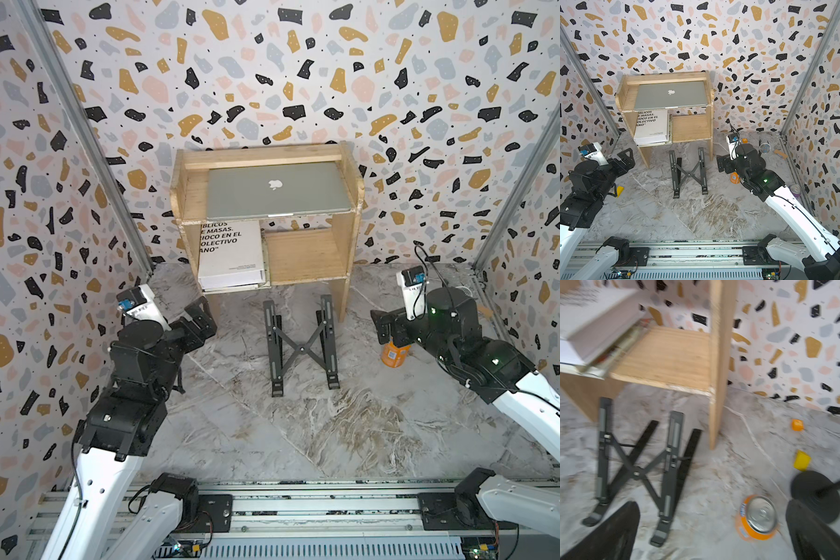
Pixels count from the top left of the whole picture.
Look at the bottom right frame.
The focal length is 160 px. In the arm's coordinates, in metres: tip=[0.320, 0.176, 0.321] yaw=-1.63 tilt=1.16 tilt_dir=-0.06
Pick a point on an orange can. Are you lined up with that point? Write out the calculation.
Orange can: pixel (758, 516)
Spot straight below the gripper: (714, 545)
Gap right in the image ≈ 0.073 m
Gap up in the image ≈ 0.030 m
Image right, in the arm's axes = (cos(yaw), sin(yaw)) = (cos(-1.63), sin(-1.63)) = (-0.059, -0.998)
Image up, in the arm's axes = (-sin(yaw), cos(yaw)) = (0.998, -0.059)
Move = gap right × image right + gap up × image up = 0.073 × (-0.059, -0.998) + 0.030 × (0.998, -0.059) = (0.026, -0.075) m
Goal = tip + move = (0.320, 0.176) + (0.026, -0.075) = (0.346, 0.101) m
Length of the move = √(0.026² + (-0.075)²) = 0.079 m
Lined up (within 0.02 m)? 0.079 ≥ 0.02, so no
